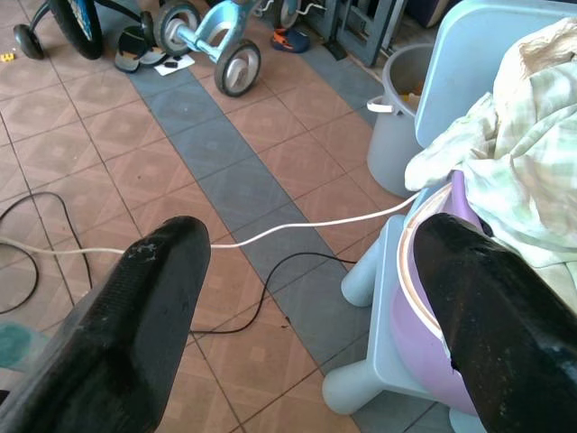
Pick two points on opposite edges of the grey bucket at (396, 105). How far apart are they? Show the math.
Actual size ≈ 36.4 cm
Edges: (387, 189), (403, 48)
Size in the image = √((403 − 387)² + (189 − 48)²) = 142 px
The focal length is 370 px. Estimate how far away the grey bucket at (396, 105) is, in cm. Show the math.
Distance = focal length × actual size ÷ size in the image = 370 × 36.4 ÷ 142 = 94.8 cm
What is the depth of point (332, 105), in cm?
120.3
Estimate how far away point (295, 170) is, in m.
1.060
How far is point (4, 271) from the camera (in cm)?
85.0
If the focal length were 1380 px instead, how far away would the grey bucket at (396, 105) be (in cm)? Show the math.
Distance = focal length × actual size ÷ size in the image = 1380 × 36.4 ÷ 142 = 353.7 cm
